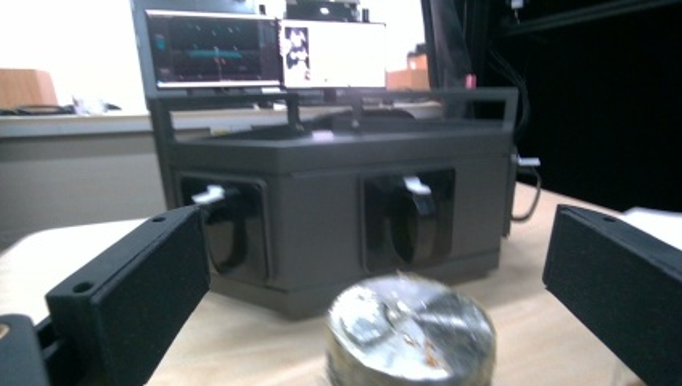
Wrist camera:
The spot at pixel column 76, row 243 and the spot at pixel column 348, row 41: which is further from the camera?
The spot at pixel column 348, row 41
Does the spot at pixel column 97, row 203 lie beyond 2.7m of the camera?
No
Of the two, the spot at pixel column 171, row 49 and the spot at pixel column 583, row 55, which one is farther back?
The spot at pixel column 171, row 49
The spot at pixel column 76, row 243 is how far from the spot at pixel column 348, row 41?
~1.79m
